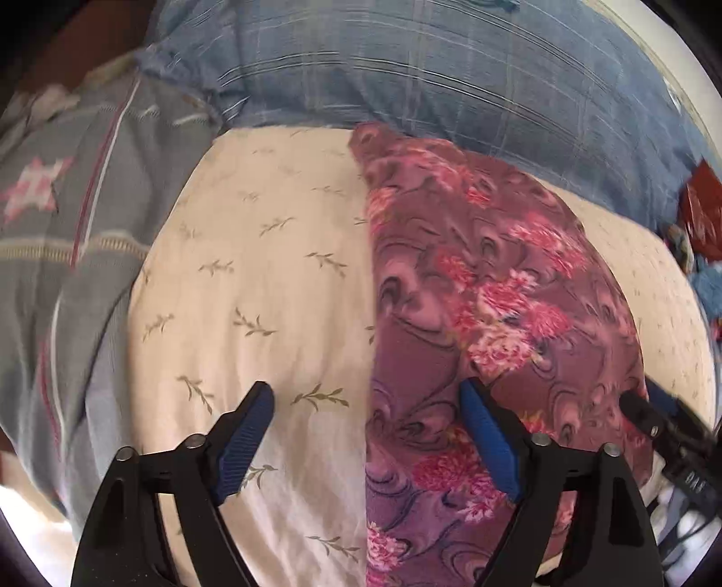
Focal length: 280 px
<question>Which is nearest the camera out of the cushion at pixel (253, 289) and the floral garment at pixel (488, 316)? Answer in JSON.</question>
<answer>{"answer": "floral garment"}</answer>
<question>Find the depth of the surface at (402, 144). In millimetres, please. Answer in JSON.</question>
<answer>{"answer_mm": 179}</answer>
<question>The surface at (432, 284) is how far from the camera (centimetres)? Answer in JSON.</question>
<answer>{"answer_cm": 12.9}</answer>
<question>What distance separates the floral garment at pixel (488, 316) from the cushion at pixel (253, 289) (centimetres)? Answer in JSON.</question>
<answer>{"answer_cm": 13.6}</answer>
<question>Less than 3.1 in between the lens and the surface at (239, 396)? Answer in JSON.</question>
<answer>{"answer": false}</answer>
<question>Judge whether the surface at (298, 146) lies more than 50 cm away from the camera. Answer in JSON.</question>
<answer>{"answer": false}</answer>
